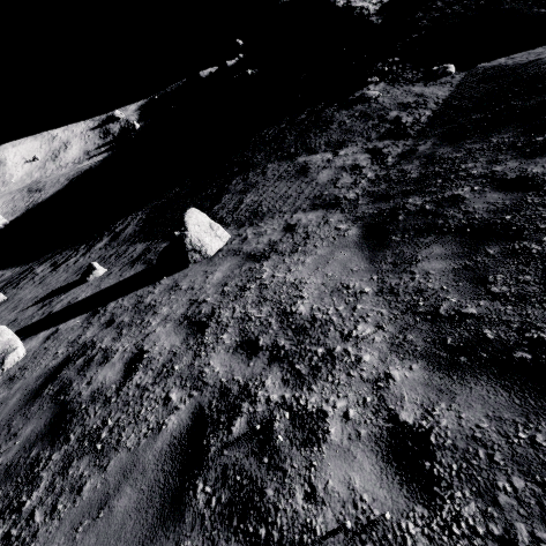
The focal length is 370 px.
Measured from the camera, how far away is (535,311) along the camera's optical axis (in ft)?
10.1

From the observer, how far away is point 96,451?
389 cm

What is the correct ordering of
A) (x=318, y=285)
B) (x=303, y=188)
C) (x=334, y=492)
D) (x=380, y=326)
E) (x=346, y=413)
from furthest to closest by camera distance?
1. (x=303, y=188)
2. (x=318, y=285)
3. (x=380, y=326)
4. (x=346, y=413)
5. (x=334, y=492)

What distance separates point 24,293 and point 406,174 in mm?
14772

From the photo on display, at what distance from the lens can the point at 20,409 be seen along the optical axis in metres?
5.62

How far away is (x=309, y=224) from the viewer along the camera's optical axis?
7540mm

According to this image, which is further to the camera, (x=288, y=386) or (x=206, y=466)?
(x=288, y=386)

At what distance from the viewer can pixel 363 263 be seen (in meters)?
5.19

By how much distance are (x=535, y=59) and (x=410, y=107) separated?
3250 mm

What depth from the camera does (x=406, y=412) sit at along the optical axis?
9.26ft

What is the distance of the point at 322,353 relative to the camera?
12.6 feet

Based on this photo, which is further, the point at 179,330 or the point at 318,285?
the point at 179,330

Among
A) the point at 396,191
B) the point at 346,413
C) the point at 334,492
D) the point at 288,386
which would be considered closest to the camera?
the point at 334,492

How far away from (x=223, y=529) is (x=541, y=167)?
5661mm

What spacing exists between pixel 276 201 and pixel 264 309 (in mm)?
5534

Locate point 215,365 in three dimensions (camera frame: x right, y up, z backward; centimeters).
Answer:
(-69, -112, -441)

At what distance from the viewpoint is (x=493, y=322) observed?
125 inches

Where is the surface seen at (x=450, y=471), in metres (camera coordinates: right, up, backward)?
(1.15, -1.28, -2.32)

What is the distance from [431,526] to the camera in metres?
2.09

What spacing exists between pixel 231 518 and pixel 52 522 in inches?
76.2

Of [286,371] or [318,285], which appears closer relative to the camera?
[286,371]

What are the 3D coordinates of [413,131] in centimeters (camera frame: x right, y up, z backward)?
(389, 389, -1034)

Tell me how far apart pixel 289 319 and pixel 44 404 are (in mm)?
3875
